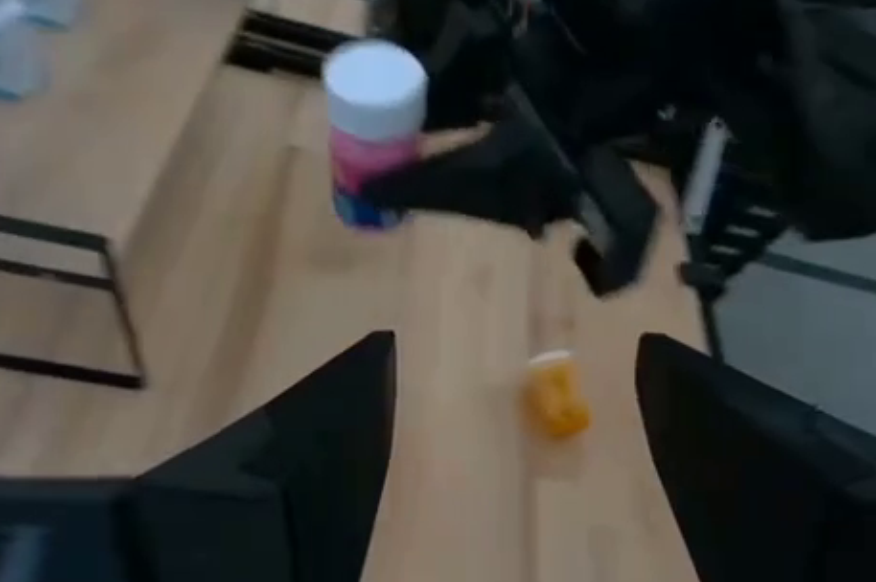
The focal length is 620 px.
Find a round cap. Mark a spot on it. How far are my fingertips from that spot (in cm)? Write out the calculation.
Where the fingertips would meet: at (527, 367), depth ≈ 11.0 cm
Round cap: at (374, 77), depth ≈ 23.6 cm
Forward = object depth − fingertip depth = 23.6 − 11.0 = 12.6 cm
Right of the fingertips ≈ -4.6 cm
Down from the fingertips ≈ -8.8 cm
Total distance = √(forward² + right² + down²) = √(12.6² + (-4.6)² + (-8.8)²) = 16.0 cm
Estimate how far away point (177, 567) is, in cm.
4.0
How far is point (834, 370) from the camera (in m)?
1.946
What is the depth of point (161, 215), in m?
0.572
